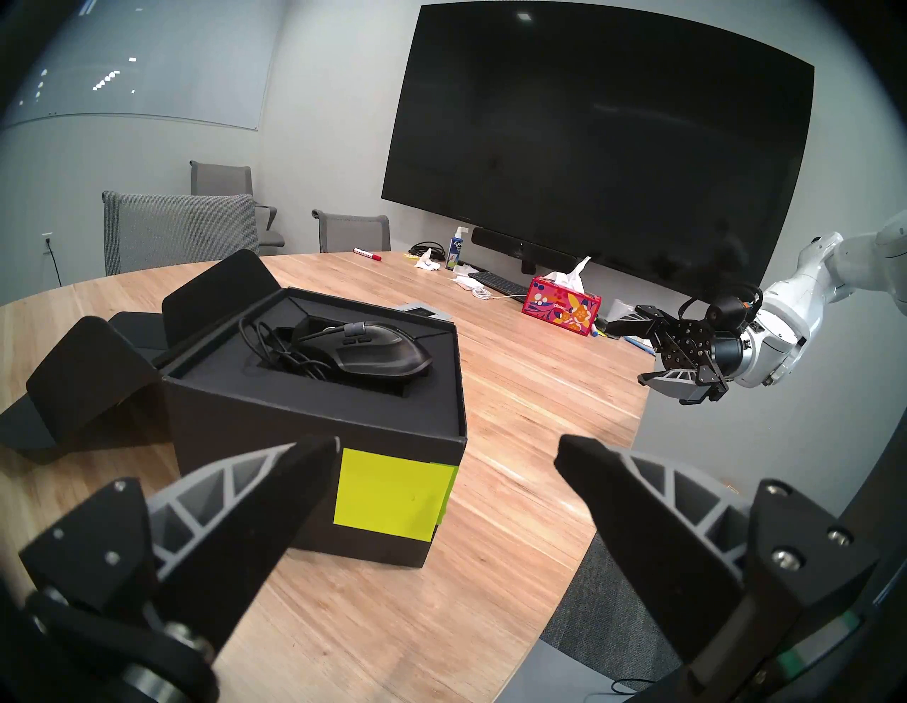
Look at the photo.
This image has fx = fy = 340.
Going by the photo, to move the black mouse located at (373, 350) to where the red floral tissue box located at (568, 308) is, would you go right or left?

right

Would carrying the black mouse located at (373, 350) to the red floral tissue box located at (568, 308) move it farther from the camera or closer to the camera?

farther

